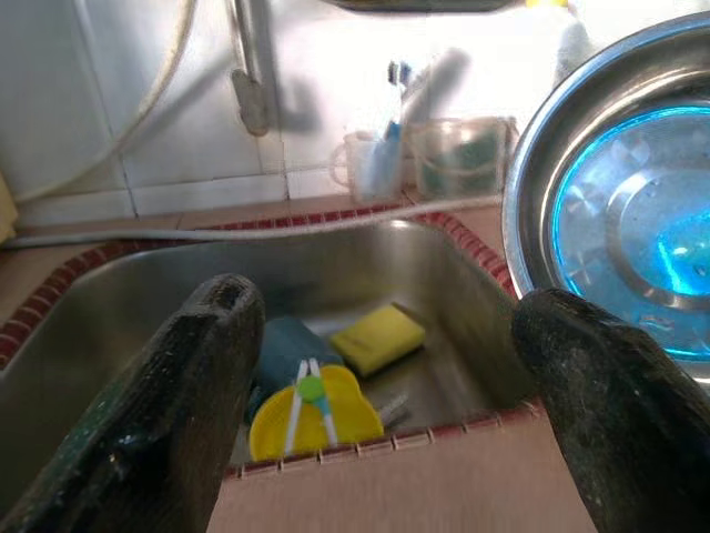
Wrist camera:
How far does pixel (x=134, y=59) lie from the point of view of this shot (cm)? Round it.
48 cm
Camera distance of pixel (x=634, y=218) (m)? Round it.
0.17 m
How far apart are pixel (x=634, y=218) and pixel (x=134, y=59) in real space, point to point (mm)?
502 mm
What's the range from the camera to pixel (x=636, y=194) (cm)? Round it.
17 cm
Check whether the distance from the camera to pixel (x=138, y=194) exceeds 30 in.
no
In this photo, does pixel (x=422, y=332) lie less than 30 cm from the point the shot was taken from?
no
